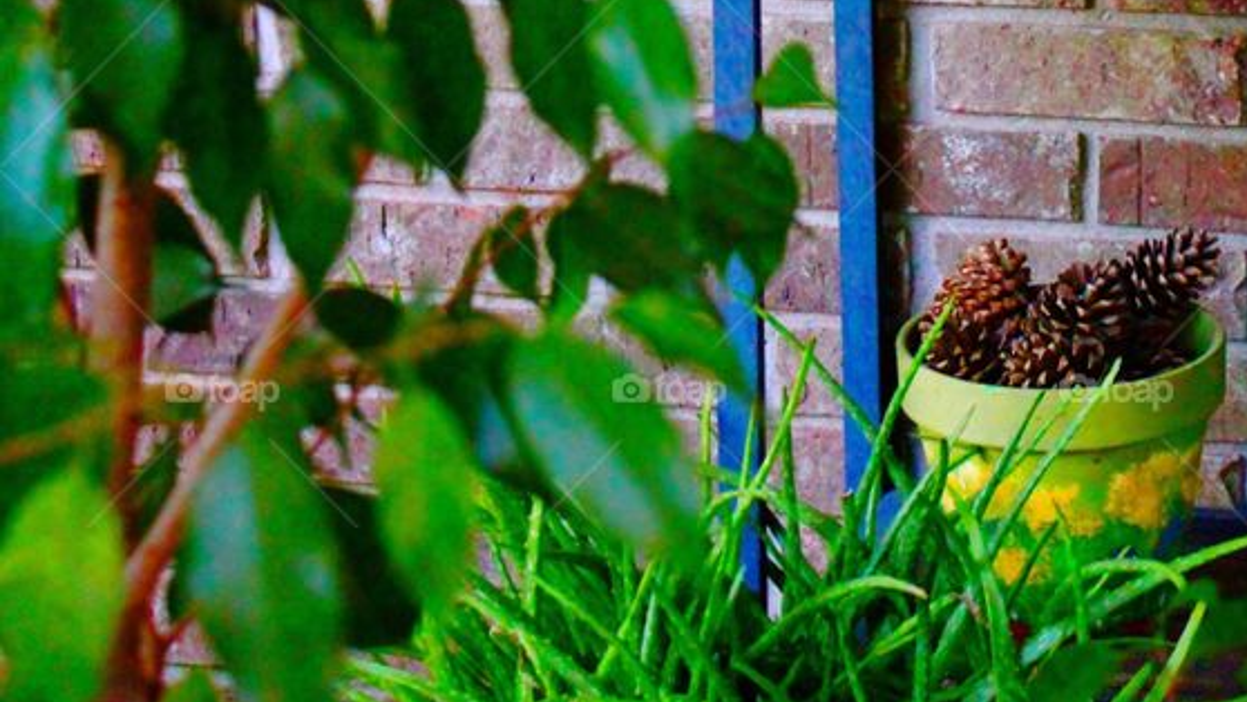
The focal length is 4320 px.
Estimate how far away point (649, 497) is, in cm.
135.8
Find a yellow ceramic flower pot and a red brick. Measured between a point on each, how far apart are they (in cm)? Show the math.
Yellow ceramic flower pot: at (1071, 452), depth ≈ 244.6 cm
Red brick: at (1091, 74), depth ≈ 268.1 cm
Offset across the image ≈ 20.1 cm
Depth offset = 268.1 - 244.6 = 23.5 cm
Total distance = sqrt(offset across the image^2 + depth offset^2) = sqrt(20.1^2 + 23.5^2) = 30.9 cm
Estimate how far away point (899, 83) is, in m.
2.710
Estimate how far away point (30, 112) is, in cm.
141.7
